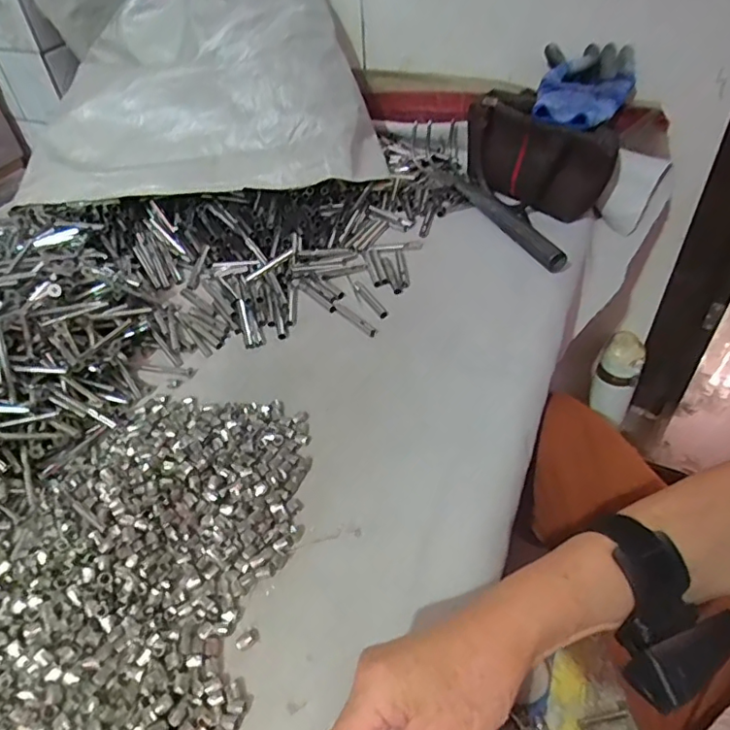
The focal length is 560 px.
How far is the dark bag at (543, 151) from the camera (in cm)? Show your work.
Edges: (468, 132), (612, 176)
Physical size ≈ 19.8 cm
Size in pixels = √((612 - 468)² + (176 - 132)²) = 151 px
Depth = focal length × physical size / size in pixels = 560 × 19.8 / 151 = 73.4 cm
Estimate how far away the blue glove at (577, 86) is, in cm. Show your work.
Edges: (538, 87), (635, 87)
Physical size ≈ 12.2 cm
Size in pixels = 635 - 538 = 97 px
Depth = focal length × physical size / size in pixels = 560 × 12.2 / 97 = 70.4 cm
